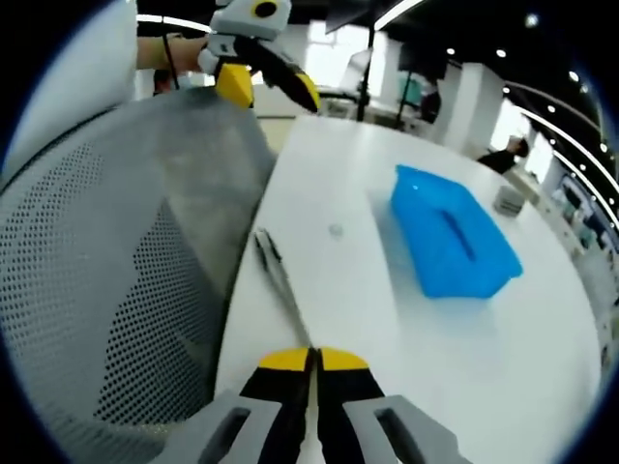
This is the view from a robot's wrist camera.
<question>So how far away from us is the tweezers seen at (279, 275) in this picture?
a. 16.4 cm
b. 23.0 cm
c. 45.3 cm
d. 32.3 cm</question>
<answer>a</answer>
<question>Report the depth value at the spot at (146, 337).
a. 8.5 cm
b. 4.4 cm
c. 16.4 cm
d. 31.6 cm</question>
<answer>a</answer>
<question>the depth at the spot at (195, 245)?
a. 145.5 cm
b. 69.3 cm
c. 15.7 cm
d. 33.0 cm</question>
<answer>c</answer>
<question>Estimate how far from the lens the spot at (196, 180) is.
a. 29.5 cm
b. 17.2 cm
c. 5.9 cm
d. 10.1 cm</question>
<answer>b</answer>
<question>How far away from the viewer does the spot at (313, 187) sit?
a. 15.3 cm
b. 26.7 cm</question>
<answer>b</answer>
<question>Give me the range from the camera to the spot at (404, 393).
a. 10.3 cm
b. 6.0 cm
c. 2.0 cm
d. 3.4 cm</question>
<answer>a</answer>
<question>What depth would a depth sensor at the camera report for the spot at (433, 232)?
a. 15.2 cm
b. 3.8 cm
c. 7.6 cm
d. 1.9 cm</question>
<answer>a</answer>
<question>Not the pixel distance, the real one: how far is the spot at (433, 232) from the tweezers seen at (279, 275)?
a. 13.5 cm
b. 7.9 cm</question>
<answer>a</answer>
